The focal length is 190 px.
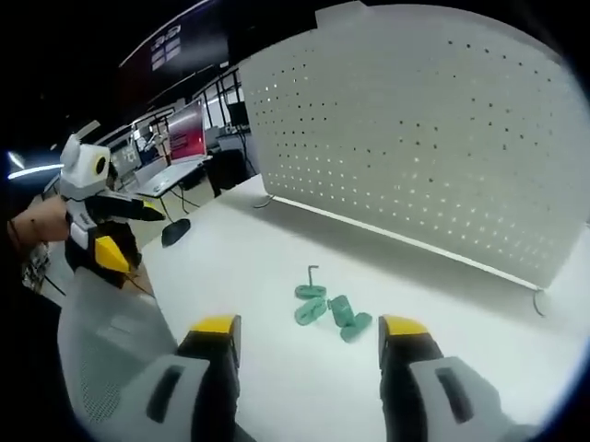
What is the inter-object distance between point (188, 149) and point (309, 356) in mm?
820

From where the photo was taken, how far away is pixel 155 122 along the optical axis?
10.448ft

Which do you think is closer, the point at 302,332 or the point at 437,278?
the point at 302,332

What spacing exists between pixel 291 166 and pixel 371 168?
0.596 feet

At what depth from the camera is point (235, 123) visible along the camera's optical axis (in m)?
2.429

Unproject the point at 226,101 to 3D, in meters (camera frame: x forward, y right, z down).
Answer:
(4.431, -2.332, -3.598)

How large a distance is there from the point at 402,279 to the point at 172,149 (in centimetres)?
101.1

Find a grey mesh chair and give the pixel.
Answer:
(111,350)

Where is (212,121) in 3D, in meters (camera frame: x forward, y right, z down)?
(4.838, -2.905, -3.234)

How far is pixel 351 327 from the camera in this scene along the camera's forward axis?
0.697 ft

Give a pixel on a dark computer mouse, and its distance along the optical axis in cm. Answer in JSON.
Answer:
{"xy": [175, 231], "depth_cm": 43.3}

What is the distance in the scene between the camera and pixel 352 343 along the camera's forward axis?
200mm

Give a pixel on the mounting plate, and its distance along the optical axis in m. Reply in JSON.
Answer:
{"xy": [432, 138], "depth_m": 0.203}

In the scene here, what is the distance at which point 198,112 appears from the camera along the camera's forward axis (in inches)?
21.56

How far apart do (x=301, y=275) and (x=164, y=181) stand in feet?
2.035

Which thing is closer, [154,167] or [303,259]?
[303,259]

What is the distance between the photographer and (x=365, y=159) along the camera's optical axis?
29.2cm

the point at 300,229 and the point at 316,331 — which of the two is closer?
the point at 316,331

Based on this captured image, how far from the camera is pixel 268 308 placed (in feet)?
0.841

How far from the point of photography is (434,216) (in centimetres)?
26.2
